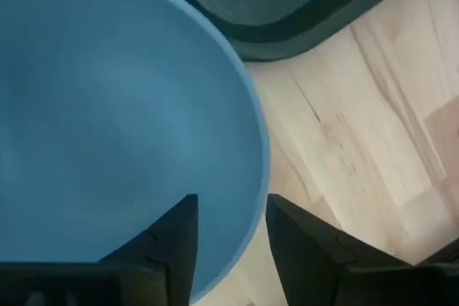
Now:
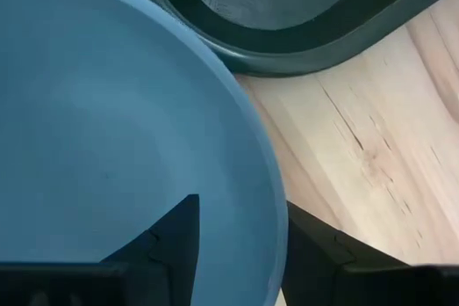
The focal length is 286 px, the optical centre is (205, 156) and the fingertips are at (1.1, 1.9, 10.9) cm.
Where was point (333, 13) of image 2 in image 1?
[298, 15]
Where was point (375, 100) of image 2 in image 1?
[329, 85]
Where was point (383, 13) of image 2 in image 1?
[332, 17]
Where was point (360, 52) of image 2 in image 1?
[317, 44]
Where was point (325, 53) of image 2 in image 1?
[292, 44]
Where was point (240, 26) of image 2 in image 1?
[227, 22]
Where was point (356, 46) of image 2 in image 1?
[314, 40]
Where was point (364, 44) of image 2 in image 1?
[320, 38]
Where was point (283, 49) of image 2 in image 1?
[261, 40]
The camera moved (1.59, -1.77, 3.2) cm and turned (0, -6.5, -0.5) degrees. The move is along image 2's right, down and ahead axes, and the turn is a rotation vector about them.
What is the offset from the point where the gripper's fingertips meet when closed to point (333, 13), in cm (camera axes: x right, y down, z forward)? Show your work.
Same point in image 1: (298, 15)
Lens distortion: small
Corrected for the turn = (298, 15) rotated by (0, 6.5, 0.5) degrees = (337, 10)
Parallax in x = 337 - 333 = 4 px, too small to triangulate
Estimated depth ≈ 12.3 cm
Right of the camera = (x - centre x) * depth / focal length = (333 - 205) * 12.3 / 286 = 5.5 cm
Down from the camera = (y - centre y) * depth / focal length = (13 - 156) * 12.3 / 286 = -6.2 cm
From the fingertips = (right, down, depth) - fingertips = (5.5, -6.2, 12.3) - (1.1, 1.9, 10.9) = (4.4, -8.1, 1.4) cm
Would the fingertips close on that exact spot? no
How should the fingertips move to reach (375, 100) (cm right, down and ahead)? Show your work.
Same point in image 1: (329, 85)
Lens distortion: small
Corrected for the turn = (329, 85) rotated by (0, 6.5, 0.5) degrees = (370, 82)
Parallax in y = 82 - 100 = -18 px
Pixels from centre = 82 - 156 = -74 px
Depth = (focal length * move down - pixels from centre * move ahead) / parallax = (286 * (-1.77) - (-74) * 3.2) / (-18) = (-506.22 - (-236.8)) / (-18) = -269.42 / (-18) = 15.0 cm
Right of the camera = (x - centre x) * depth / focal length = (375 - 205) * 15.0 / 286 = 8.9 cm
Down from the camera = (y - centre y) * depth / focal length = (100 - 156) * 15.0 / 286 = -2.9 cm
From the fingertips = (right, down, depth) - fingertips = (8.9, -2.9, 15.0) - (1.1, 1.9, 10.9) = (7.8, -4.8, 4.1) cm
Would the fingertips close on that exact spot? no
